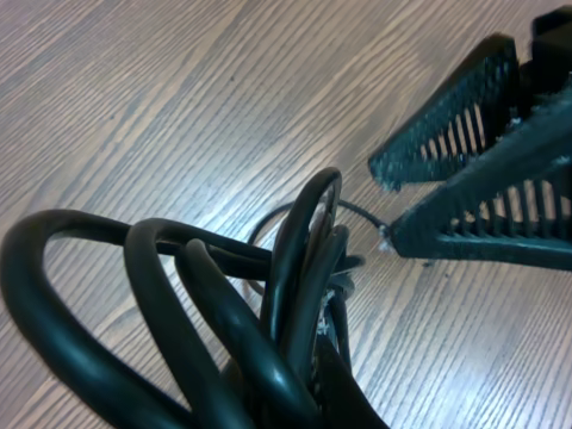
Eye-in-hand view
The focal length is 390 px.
<question>What's the depth to pixel (442, 216), in centimetres?</question>
<answer>13.0</answer>
<question>Is pixel (166, 380) farther from the camera than pixel (148, 122)? Write 1 for yes and 0 for no.</question>
<answer>0</answer>
<question>So how far away from us is pixel (269, 405) in this picture, in centimetres?</question>
<answer>6.6</answer>
<question>Give me the range from the camera to pixel (287, 234). Answer in centimetres.</question>
<answer>10.3</answer>
